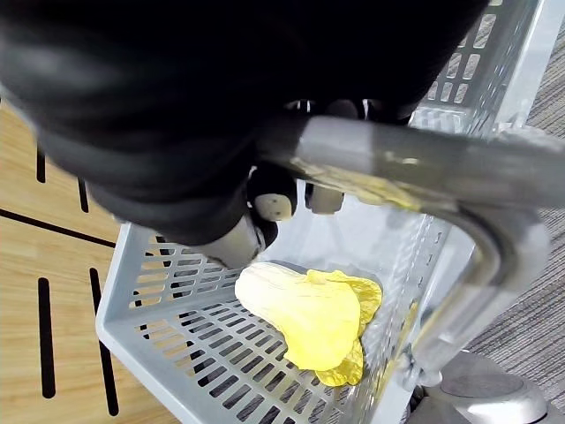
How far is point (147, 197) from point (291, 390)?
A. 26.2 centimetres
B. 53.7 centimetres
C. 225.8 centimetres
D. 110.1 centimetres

A. 26.2 centimetres

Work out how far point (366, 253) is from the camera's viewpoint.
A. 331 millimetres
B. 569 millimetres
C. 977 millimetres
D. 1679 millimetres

A. 331 millimetres

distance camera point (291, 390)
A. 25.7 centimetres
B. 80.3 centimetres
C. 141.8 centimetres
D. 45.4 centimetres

A. 25.7 centimetres

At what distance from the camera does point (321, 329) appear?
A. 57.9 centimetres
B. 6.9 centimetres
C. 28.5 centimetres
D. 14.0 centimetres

C. 28.5 centimetres

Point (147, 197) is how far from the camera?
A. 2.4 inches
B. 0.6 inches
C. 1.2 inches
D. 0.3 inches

A. 2.4 inches

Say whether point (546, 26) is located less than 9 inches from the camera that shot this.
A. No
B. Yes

B. Yes

